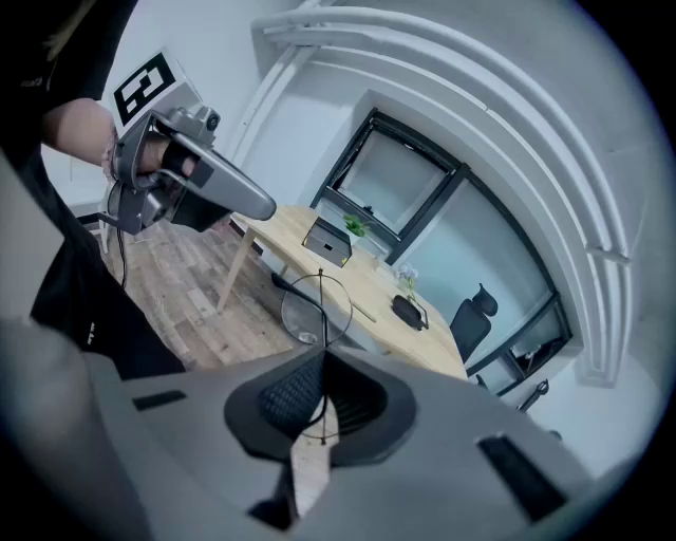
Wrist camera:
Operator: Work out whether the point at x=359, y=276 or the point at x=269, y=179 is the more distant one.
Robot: The point at x=269, y=179
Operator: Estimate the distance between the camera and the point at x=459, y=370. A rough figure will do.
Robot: Approximately 572 mm
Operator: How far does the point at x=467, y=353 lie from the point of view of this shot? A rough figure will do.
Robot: Approximately 978 mm
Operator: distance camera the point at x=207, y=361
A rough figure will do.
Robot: Approximately 655 mm
